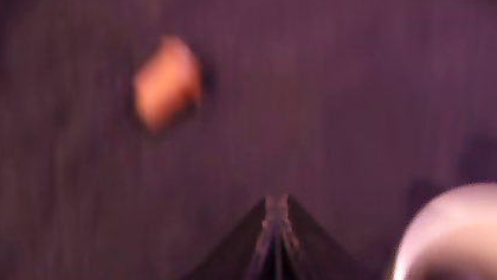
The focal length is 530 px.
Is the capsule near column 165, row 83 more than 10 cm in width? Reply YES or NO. NO
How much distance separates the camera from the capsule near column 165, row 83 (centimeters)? From the lens, the capsule near column 165, row 83 is about 28.6 cm away.
